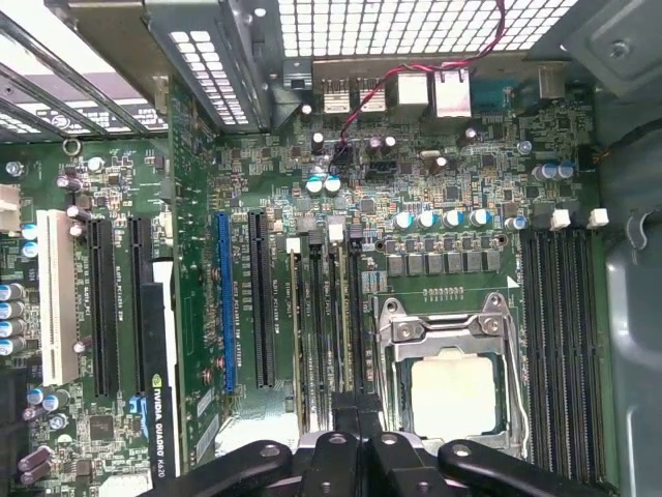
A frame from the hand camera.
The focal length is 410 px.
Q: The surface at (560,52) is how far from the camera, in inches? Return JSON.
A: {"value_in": 7.3}
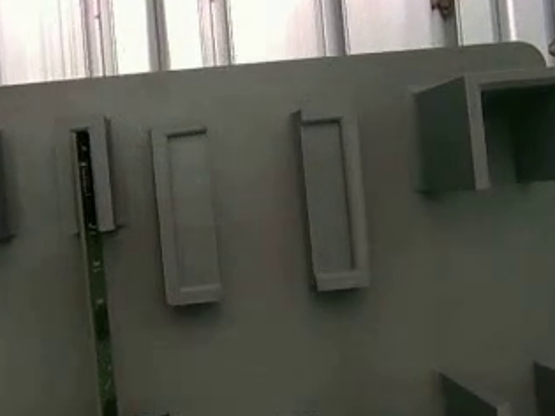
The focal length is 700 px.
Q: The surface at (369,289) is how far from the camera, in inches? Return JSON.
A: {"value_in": 9.4}
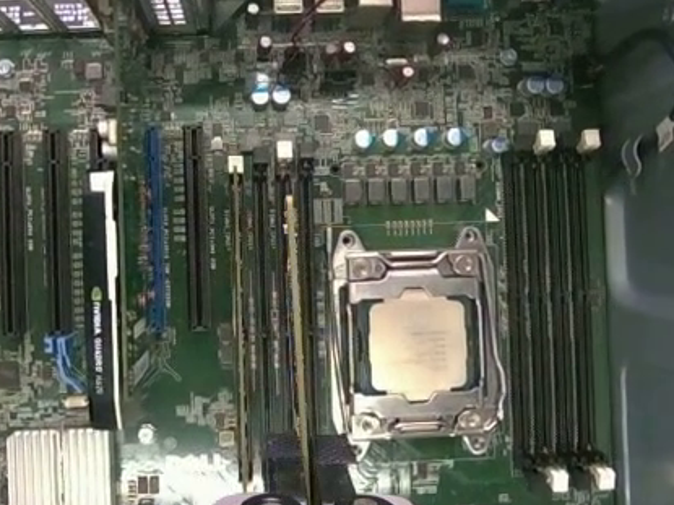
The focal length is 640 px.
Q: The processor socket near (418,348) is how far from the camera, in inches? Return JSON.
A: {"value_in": 11.5}
